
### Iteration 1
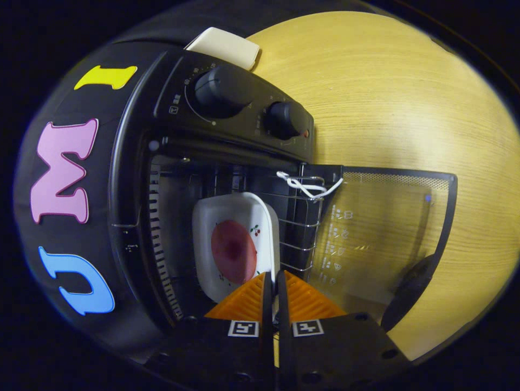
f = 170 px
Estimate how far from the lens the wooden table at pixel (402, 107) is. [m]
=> Roughly 0.103 metres.
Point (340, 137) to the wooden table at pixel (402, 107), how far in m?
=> Roughly 0.080 metres.
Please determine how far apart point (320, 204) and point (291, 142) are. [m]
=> Roughly 0.063 metres.
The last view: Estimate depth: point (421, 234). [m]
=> Roughly 0.093 metres.

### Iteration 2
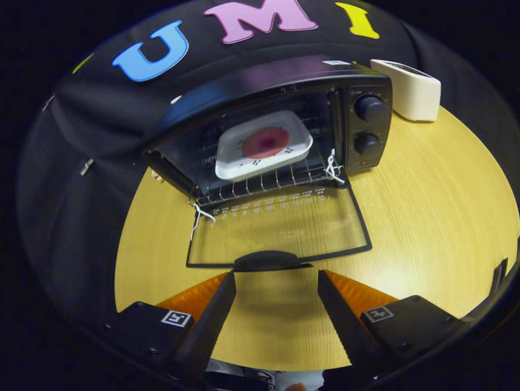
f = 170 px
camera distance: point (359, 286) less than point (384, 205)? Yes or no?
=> Yes.
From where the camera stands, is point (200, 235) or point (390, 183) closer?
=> Point (390, 183).
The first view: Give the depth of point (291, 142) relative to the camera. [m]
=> Roughly 0.132 metres.
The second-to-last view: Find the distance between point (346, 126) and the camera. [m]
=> Roughly 0.142 metres.
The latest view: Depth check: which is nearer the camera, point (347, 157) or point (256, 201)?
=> Point (347, 157).
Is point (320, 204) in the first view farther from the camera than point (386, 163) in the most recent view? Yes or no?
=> No.
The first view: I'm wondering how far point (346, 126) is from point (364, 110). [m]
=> Roughly 0.030 metres.
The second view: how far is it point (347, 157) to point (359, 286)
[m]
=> Roughly 0.163 metres.
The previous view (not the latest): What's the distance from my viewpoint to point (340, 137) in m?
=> Roughly 0.147 metres.
